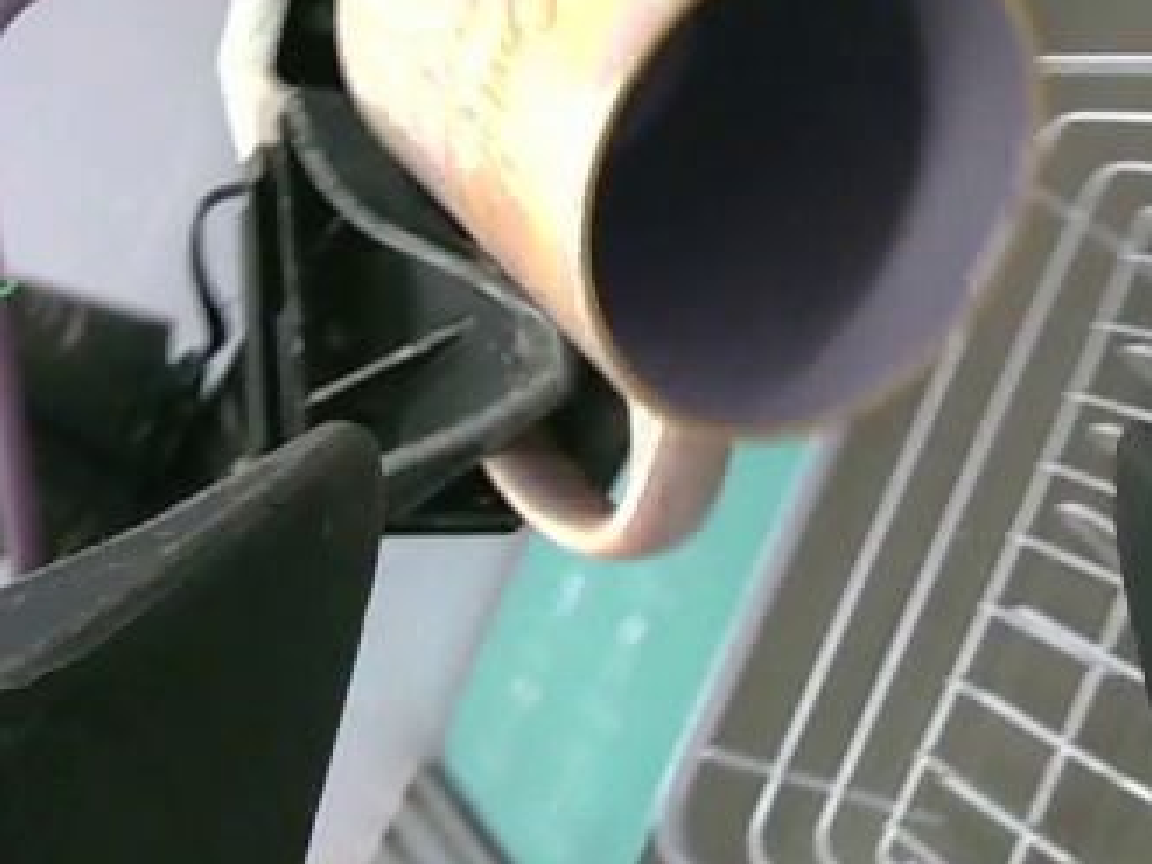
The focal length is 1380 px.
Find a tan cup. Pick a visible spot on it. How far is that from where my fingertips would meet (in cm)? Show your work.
Where the fingertips would meet: pixel (746, 449), depth: about 14.9 cm
Tan cup: pixel (716, 85), depth: about 26.9 cm
Ahead = object depth - fingertip depth = 26.9 - 14.9 = 12.0 cm
Right of the fingertips: about -0.9 cm
Down from the fingertips: about -5.5 cm
Total distance = sqrt(ahead^2 + right^2 + down^2) = sqrt(12.0^2 + (-0.9)^2 + (-5.5)^2) = 13.2 cm
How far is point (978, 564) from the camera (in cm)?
56.8
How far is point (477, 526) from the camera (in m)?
0.306
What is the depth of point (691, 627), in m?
0.710
